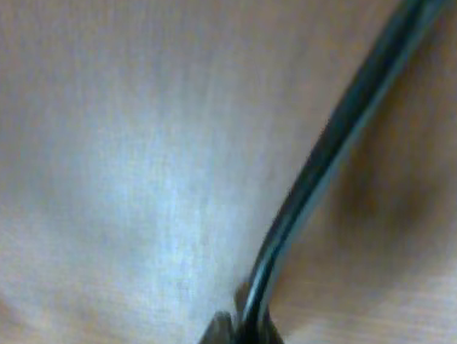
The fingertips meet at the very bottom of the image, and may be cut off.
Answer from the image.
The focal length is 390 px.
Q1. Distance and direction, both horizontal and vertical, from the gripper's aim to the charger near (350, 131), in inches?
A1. right: 0.6 and up: 2.1

